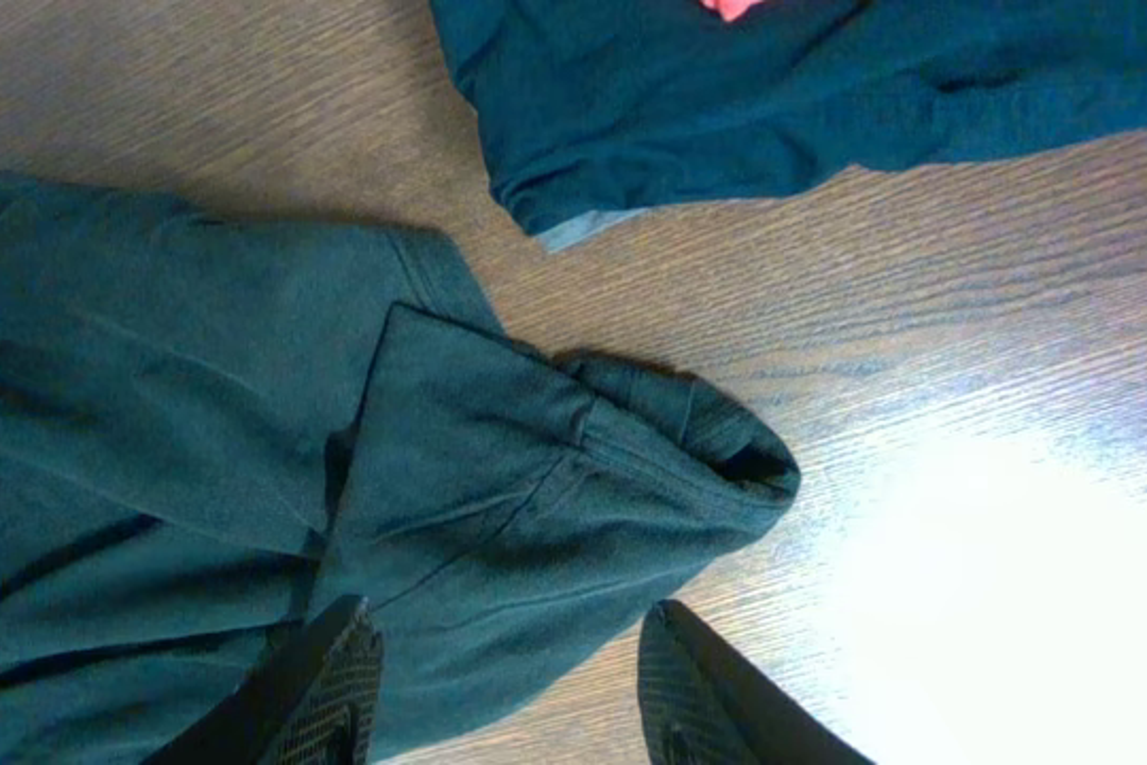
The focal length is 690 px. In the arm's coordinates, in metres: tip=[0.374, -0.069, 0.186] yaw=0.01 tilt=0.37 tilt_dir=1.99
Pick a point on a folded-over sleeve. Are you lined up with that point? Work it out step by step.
Folded-over sleeve: at (555, 489)
Spot straight below the gripper: (579, 429)
Offset right in the image ≈ -0.009 m
Offset up in the image ≈ -0.025 m
Image right, in the arm's axes = (cos(yaw), sin(yaw)) = (cos(0.01), sin(0.01)) = (1.000, 0.010)
Image up, in the arm's axes = (-sin(yaw), cos(yaw)) = (-0.010, 1.000)
Move = offset right × image right + offset up × image up = -0.009 × (1.000, 0.010) + (-0.025) × (-0.010, 1.000) = (-0.009, -0.025) m
Target = tip + move = (0.374, -0.069) + (-0.009, -0.025) = (0.365, -0.094) m
Length of the move = √((-0.009)² + (-0.025)²) = 0.027 m
Lined up (within 0.02 m)? 0.027 ≥ 0.02, so no
